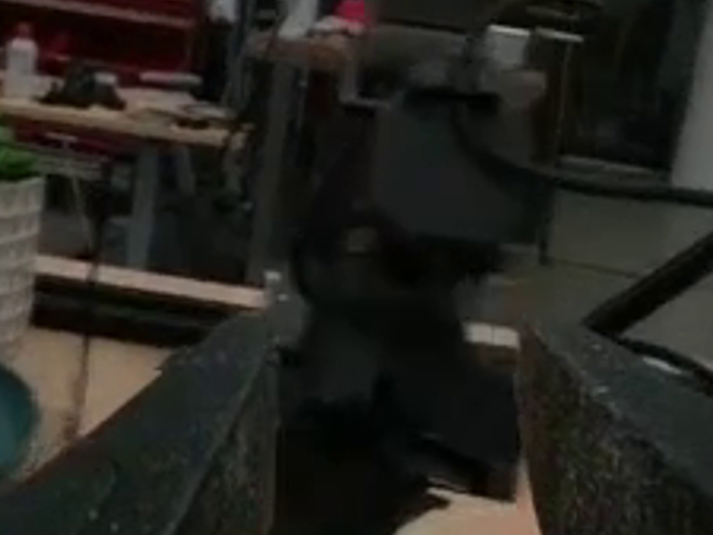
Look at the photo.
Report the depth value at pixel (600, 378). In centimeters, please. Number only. 8.9
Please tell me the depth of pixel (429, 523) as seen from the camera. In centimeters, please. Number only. 57.3
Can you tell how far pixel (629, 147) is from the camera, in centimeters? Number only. 483.9
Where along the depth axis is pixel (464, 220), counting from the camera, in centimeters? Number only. 37.6
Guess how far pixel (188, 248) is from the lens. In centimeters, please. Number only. 296.9
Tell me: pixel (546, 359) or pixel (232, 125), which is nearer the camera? pixel (546, 359)
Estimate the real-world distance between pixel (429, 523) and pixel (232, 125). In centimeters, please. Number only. 228.6
